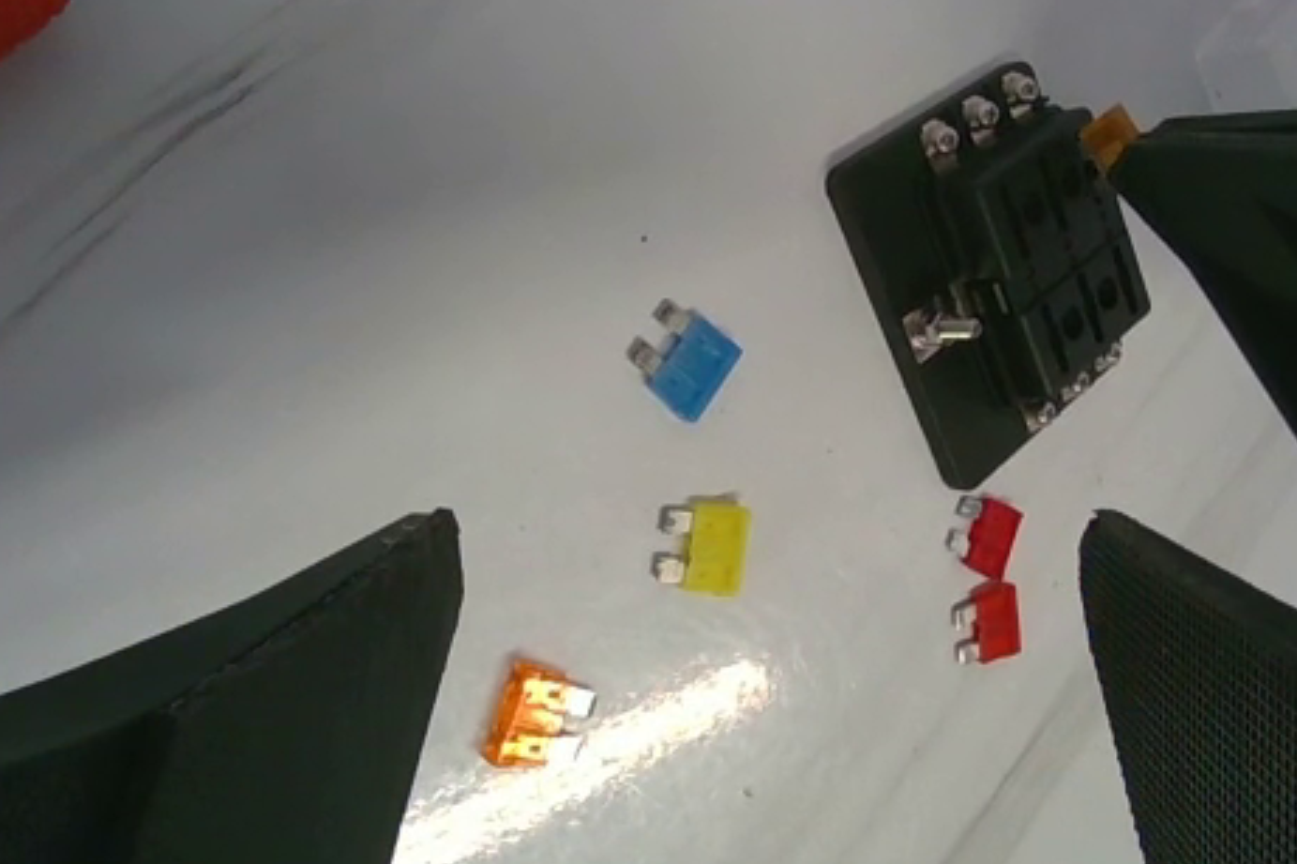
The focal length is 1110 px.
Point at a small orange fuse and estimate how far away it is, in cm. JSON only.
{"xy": [538, 704], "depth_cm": 20.9}
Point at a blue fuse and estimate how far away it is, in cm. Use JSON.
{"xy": [690, 367], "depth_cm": 22.5}
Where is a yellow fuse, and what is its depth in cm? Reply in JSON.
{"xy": [716, 527], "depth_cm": 23.0}
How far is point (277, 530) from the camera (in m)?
0.182
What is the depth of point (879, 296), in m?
0.251
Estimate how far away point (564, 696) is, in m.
0.213
